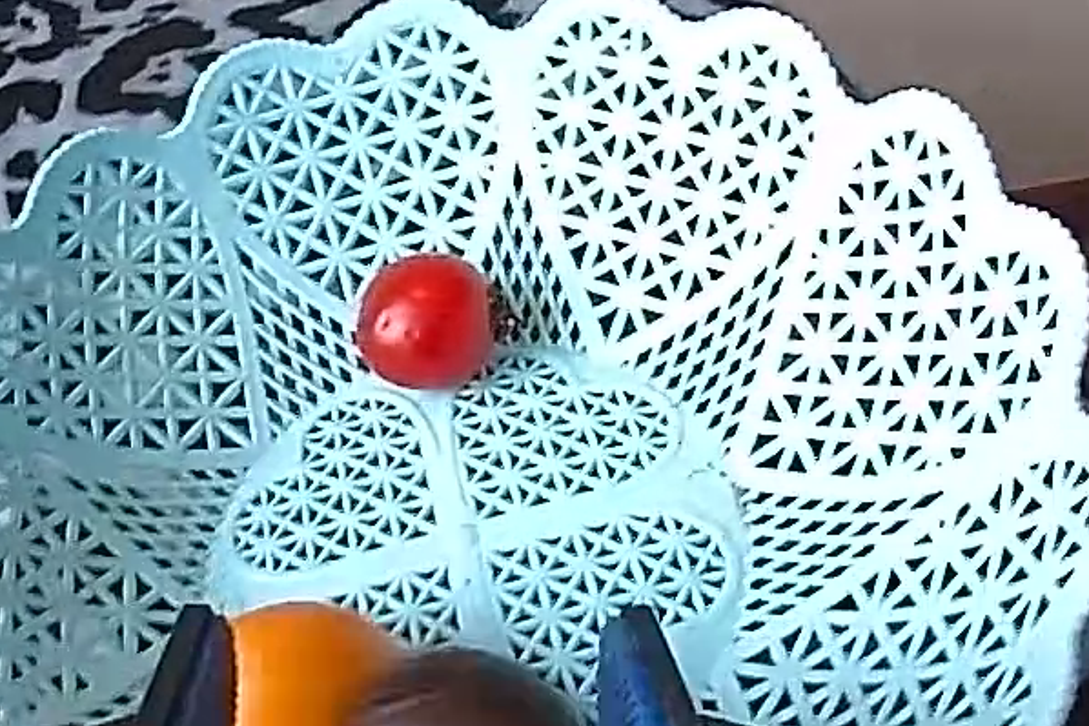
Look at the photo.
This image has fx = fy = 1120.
Input: I'm curious how wide the tomato seen at [423, 312] is. Tell me briefly.
Output: The tomato seen at [423, 312] is roughly 28 millimeters across.
Input: Quick one: the pale blue basket or the orange seen at [303, 657], which is farther out from the camera? Use a full sentence.
Output: Between the orange seen at [303, 657] and the pale blue basket, the greater distance from the camera belongs to the pale blue basket.
